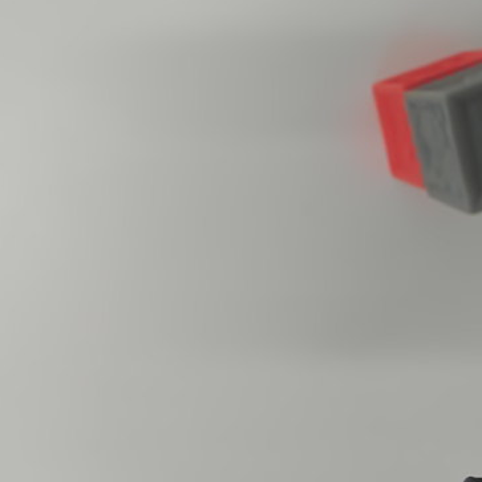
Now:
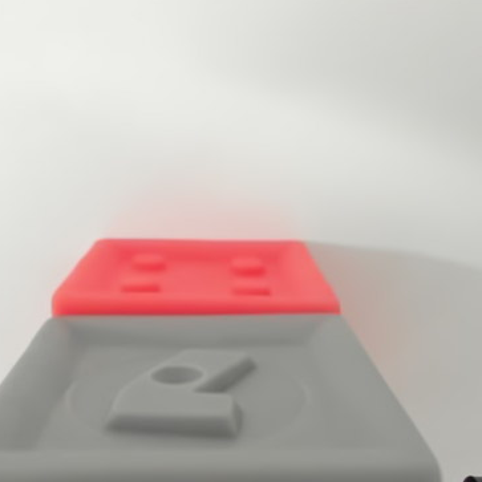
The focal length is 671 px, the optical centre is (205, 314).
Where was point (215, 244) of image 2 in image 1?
[428, 67]
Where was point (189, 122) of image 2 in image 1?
[401, 17]
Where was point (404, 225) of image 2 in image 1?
out of view
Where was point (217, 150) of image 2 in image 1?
[416, 25]
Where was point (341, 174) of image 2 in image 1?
[473, 15]
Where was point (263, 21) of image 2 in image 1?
out of view
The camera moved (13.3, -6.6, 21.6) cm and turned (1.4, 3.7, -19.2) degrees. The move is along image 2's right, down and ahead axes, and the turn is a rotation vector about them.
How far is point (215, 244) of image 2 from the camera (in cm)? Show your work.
Same point in image 1: (428, 67)
Lens distortion: small
Corrected for the turn = (428, 67) rotated by (-1.4, -3.7, 19.2) degrees = (444, 168)
Parallax in x = 444 - 215 = 229 px
Pixels from centre = 444 - 205 = 239 px
Depth = (focal length * move right - pixels from centre * move ahead) / parallax = (671 * 13.3 - 239 * 21.6) / 229 = (8924.3 - 5162.4) / 229 = 3761.9 / 229 = 16.4 cm
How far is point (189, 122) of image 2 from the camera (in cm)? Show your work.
Same point in image 1: (401, 17)
Lens distortion: small
Corrected for the turn = (401, 17) rotated by (-1.4, -3.7, 19.2) degrees = (435, 113)
Parallax in x = 435 - 189 = 246 px
Pixels from centre = 435 - 205 = 230 px
Depth = (focal length * move right - pixels from centre * move ahead) / parallax = (671 * 13.3 - 230 * 21.6) / 246 = (8924.3 - 4968) / 246 = 3956.3 / 246 = 16.1 cm
